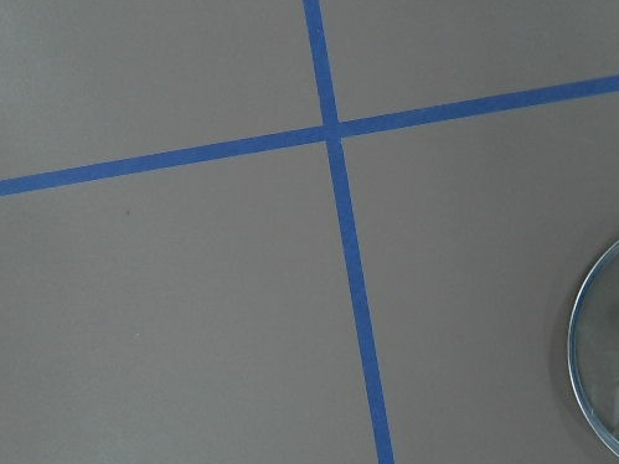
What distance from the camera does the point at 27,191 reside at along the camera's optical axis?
380 millimetres

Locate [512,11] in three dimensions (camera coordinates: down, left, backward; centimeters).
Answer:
(-14.0, -12.9, -37.0)

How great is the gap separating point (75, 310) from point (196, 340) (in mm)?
83

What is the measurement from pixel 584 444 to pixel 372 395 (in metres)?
0.139

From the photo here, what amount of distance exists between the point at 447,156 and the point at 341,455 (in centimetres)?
20.5

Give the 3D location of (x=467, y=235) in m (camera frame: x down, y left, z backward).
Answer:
(0.002, -0.101, -0.369)

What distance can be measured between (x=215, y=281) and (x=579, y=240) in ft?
0.772

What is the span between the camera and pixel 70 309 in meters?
0.378

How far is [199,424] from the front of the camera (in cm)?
37.4

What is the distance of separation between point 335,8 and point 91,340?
0.269 m

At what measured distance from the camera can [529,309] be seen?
367mm

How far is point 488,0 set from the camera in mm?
370

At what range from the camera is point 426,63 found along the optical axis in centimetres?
37.1

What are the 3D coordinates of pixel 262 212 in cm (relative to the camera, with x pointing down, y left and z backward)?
(-1.2, 3.1, -37.4)

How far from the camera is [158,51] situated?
378 millimetres

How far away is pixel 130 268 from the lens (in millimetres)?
377

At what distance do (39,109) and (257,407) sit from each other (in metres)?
0.242

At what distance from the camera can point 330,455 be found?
1.216ft
